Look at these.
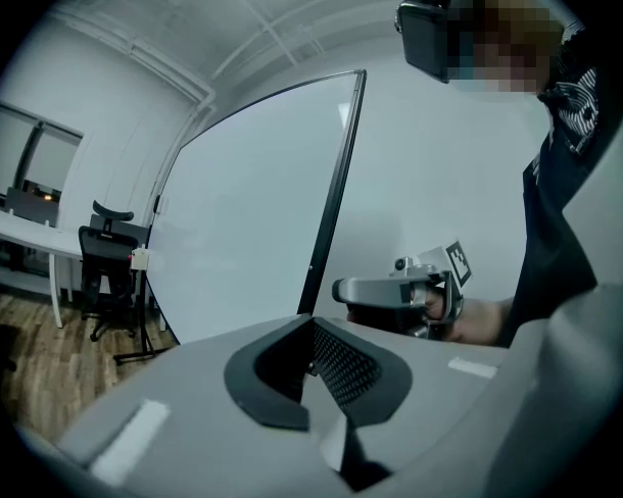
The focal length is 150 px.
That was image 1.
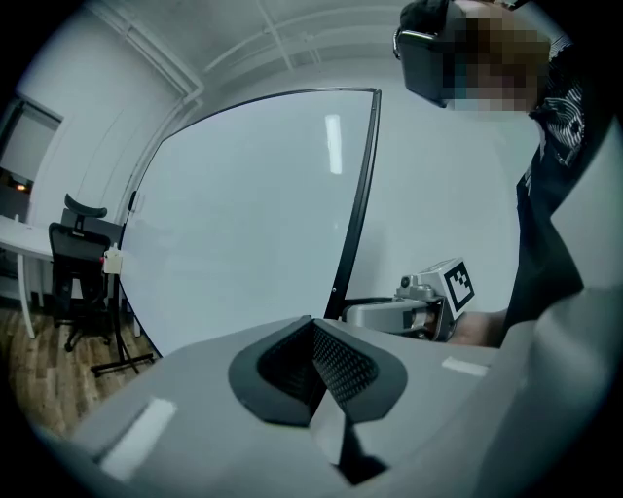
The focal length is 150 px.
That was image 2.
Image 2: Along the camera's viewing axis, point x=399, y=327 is 15 cm out.
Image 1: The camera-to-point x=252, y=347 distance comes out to 6 cm.
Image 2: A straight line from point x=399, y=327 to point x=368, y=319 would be 5 cm long.
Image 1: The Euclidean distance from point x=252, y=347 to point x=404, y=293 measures 14 cm.
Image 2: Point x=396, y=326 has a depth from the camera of 15 cm.
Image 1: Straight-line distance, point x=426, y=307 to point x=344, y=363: 14 cm.
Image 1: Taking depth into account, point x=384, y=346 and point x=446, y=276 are 14 cm apart.
